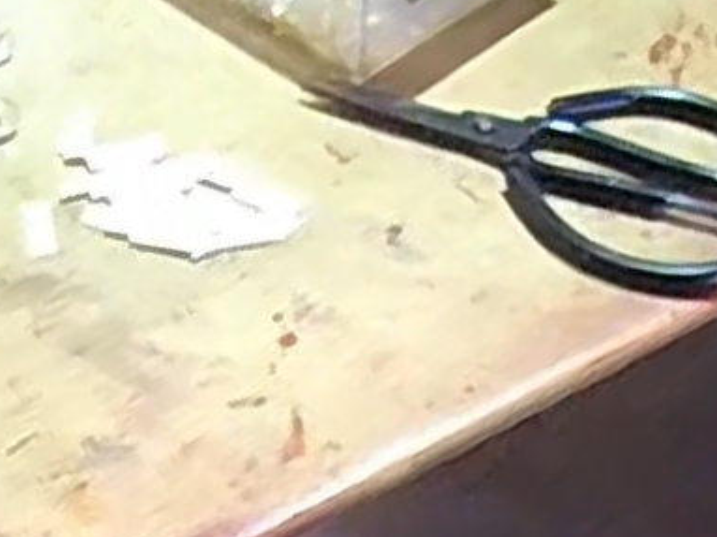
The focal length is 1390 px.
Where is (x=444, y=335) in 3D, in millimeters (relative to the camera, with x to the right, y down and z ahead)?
(30, 24, 497)

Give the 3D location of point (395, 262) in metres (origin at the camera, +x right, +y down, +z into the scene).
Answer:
(0.014, -0.002, 0.523)

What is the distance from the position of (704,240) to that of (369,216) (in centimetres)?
12.6

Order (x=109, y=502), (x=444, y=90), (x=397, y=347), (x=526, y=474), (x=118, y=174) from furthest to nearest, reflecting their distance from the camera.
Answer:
(x=526, y=474)
(x=444, y=90)
(x=118, y=174)
(x=397, y=347)
(x=109, y=502)

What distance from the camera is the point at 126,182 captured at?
545 millimetres

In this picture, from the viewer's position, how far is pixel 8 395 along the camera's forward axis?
469mm

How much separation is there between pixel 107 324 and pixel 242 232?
2.54 inches

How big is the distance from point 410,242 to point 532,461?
848 mm

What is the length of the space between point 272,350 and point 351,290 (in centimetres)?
4.0

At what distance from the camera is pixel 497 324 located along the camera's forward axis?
0.501 metres

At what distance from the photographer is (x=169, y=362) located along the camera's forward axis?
0.483m

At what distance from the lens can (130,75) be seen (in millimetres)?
596

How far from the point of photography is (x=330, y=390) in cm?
47.6

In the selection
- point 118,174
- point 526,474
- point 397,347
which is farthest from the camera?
point 526,474

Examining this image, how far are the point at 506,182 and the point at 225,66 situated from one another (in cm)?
13.6

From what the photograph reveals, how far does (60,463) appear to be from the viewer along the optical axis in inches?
17.71

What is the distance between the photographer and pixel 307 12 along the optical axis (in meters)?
0.603

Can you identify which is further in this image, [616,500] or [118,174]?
[616,500]

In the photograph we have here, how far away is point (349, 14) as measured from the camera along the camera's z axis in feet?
1.931

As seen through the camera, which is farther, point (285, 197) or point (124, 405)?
point (285, 197)

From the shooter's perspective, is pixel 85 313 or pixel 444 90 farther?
pixel 444 90

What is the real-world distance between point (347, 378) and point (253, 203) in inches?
3.66

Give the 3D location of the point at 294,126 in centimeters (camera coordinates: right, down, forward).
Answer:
(-2.6, -5.9, 57.5)
